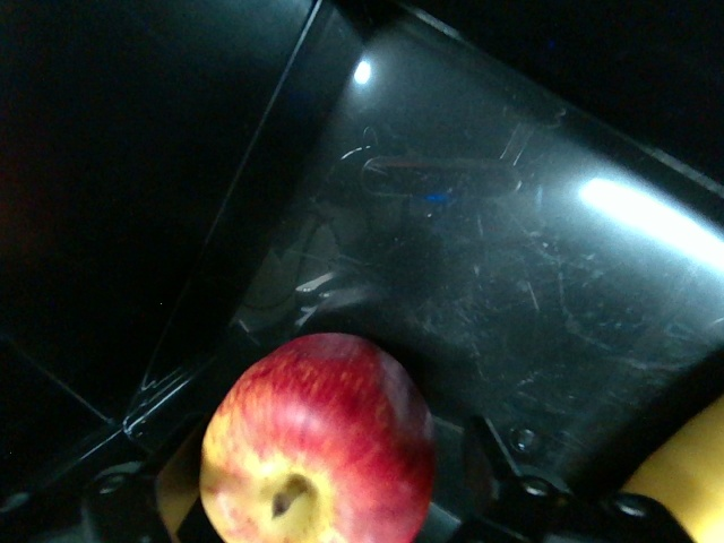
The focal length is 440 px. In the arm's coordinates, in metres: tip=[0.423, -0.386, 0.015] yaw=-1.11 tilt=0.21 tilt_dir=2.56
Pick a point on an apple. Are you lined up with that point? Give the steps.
Apple: pixel (318, 449)
Going straight down, the gripper lands at: (338, 442)
Gap right in the picture ~ 0.006 m, ignoring height (the point only appears left of the landing spot because of the viewpoint)
Gap up in the picture ~ 0.026 m
Picture right, in the arm's axes = (cos(yaw), sin(yaw)) = (cos(-1.11), sin(-1.11)) = (0.445, -0.896)
Picture up, in the arm's axes = (-sin(yaw), cos(yaw)) = (0.896, 0.445)
Move = gap right * picture right + gap up * picture up = 0.006 * (0.445, -0.896) + 0.026 * (0.896, 0.445) = (0.026, 0.006) m
New position = tip + move = (0.423, -0.386) + (0.026, 0.006) = (0.449, -0.380) m
Length of the move = sqrt(0.026**2 + 0.006**2) = 0.027 m
Lined up (within 0.02 m)? 0.027 >= 0.02, so no
